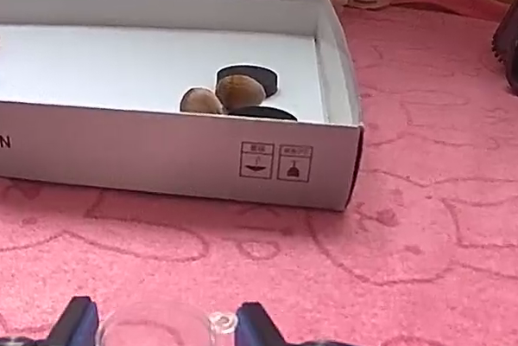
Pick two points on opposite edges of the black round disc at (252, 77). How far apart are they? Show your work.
Actual size: about 3.3 cm
Opposite edges: (221, 68), (278, 86)
Size in the image = sqrt((278 - 221)^2 + (86 - 68)^2) = 60 px
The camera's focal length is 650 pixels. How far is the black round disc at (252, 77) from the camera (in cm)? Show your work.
Depth = focal length * actual size / size in the image = 650 * 3.3 / 60 = 35.8 cm
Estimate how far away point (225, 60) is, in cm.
38.5
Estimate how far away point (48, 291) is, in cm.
20.0
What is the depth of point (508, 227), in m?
0.228
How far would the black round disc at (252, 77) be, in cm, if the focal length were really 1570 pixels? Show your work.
Depth = focal length * actual size / size in the image = 1570 * 3.3 / 60 = 86.3 cm
